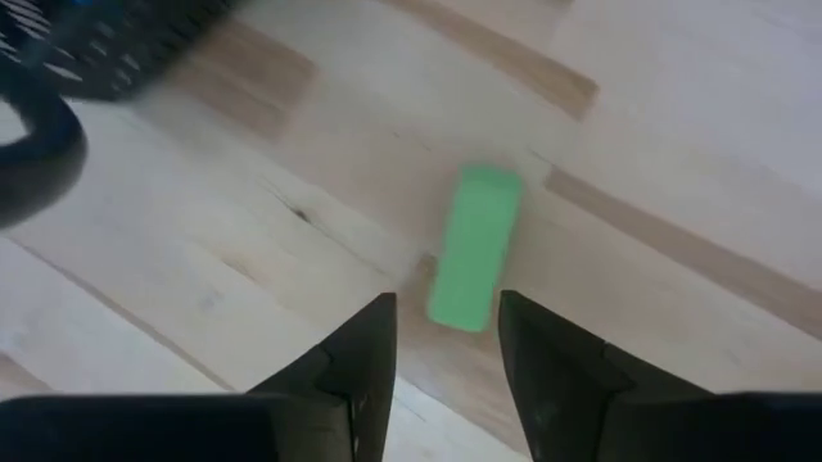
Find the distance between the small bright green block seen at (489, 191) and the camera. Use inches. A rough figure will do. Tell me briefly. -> 6 inches from the camera.
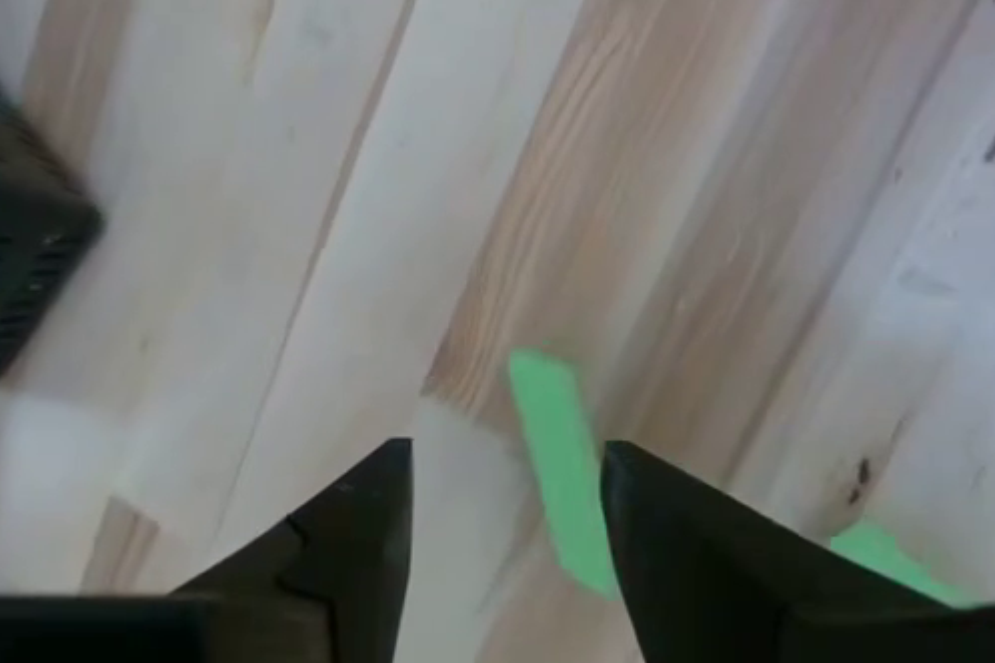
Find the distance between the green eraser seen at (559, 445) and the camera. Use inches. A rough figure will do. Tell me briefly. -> 6 inches from the camera.
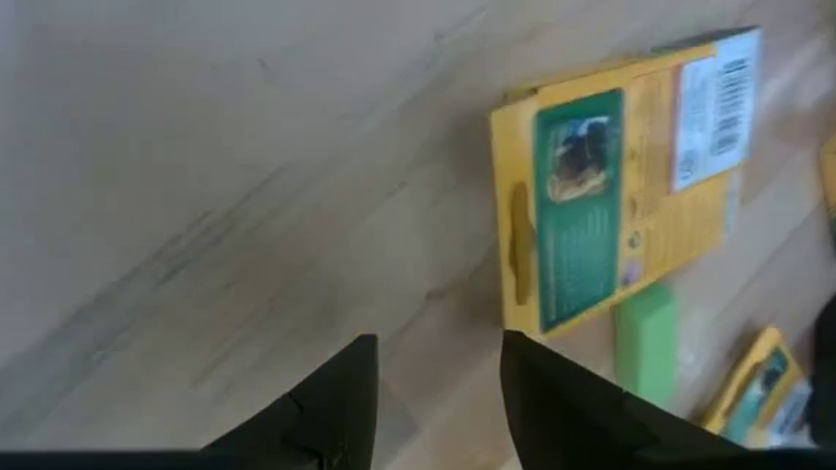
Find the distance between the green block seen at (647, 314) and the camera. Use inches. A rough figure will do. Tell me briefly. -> 7 inches from the camera.
